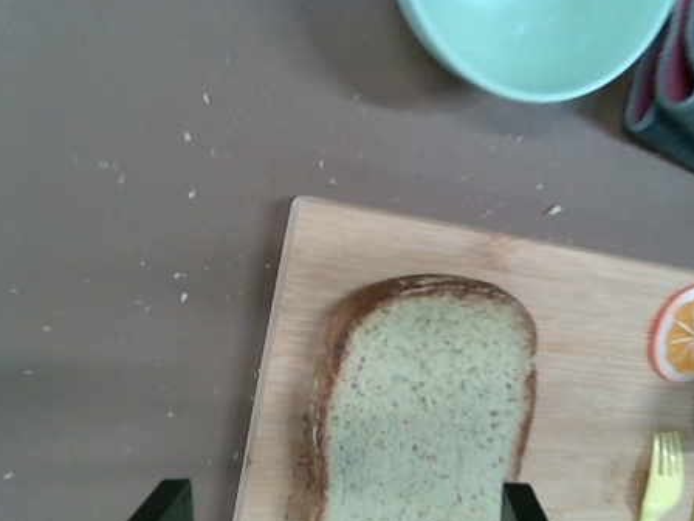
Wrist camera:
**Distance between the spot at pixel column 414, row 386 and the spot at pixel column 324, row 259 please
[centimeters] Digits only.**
7.1

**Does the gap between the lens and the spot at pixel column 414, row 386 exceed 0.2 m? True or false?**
True.

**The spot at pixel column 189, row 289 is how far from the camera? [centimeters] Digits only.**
26.7

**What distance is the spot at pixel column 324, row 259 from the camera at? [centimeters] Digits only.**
26.6

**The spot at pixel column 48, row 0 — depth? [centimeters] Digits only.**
23.1

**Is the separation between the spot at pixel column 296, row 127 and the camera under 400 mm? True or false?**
True.

